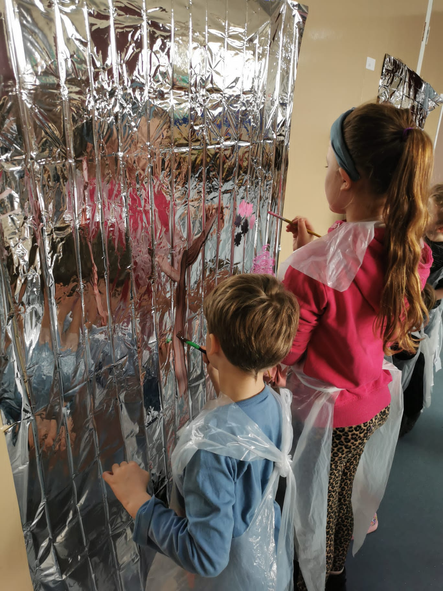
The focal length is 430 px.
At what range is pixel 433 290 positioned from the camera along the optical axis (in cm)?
152

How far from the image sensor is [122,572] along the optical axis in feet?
3.43

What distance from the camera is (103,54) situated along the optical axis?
65 centimetres

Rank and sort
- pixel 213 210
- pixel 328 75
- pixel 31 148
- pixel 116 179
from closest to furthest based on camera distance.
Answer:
pixel 31 148 < pixel 116 179 < pixel 213 210 < pixel 328 75

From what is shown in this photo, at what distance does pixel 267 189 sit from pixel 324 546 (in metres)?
0.97

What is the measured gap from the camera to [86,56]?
63 centimetres

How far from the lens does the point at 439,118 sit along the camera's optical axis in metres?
3.17

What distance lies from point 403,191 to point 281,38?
495 mm

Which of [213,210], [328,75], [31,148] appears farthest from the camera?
[328,75]

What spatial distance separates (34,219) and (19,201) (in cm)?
3

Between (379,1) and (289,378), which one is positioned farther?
(379,1)

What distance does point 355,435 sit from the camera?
1069 mm

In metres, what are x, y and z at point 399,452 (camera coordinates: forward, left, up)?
(2.00, -0.83, -0.73)

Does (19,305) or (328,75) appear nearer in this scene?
(19,305)

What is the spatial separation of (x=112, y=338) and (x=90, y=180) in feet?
1.00

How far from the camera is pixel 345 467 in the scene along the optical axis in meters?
1.18

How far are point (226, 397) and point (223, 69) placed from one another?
66cm

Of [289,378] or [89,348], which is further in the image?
[289,378]

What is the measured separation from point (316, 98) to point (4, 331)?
1.24 meters

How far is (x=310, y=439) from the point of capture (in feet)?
3.54

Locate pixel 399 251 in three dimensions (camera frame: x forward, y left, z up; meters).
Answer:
(0.87, -0.36, 0.09)

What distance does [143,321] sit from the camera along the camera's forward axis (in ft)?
2.96

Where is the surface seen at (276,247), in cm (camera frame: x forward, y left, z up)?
(131, -17, 15)
